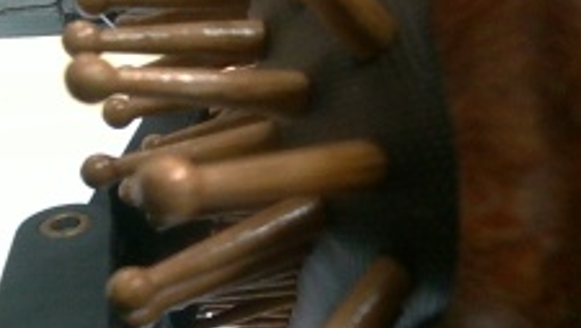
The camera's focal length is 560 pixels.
Q1. What is the distance between the camera and the spot at (40, 102) in cm?
A1. 38.2 cm.

Q2. From where the camera stands, is the spot at (231, 91) or the spot at (556, 14) closer?
A2. The spot at (556, 14).

Q3. Give me the depth of the spot at (32, 197). [cm]
A3. 31.5 cm.

Q4. Distance from camera to the spot at (375, 166): does it exceed 8 cm? Yes or no?
A4. No.

Q5. Tell me: the spot at (546, 45) or the spot at (342, 71), which is nearer the camera?
A5. The spot at (546, 45).

